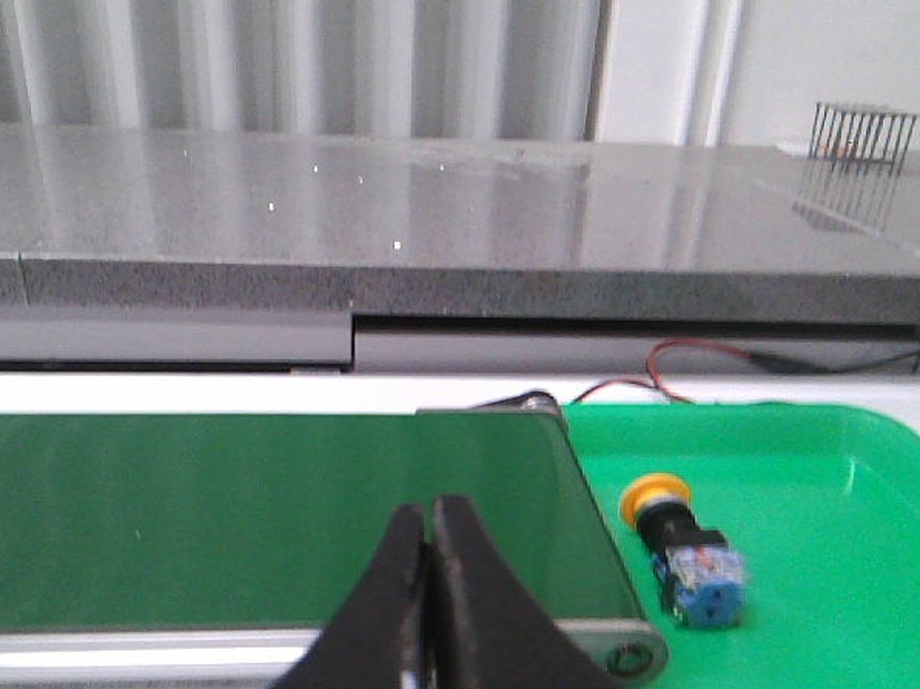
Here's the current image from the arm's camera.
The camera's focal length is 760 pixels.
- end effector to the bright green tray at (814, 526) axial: 264 millimeters.
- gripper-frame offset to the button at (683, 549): 116 millimeters to the right / 139 millimeters down / 202 millimeters forward.
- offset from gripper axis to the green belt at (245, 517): 77 millimeters to the left / 102 millimeters down.
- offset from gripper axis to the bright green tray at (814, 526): 209 millimeters to the right / 166 millimeters down.
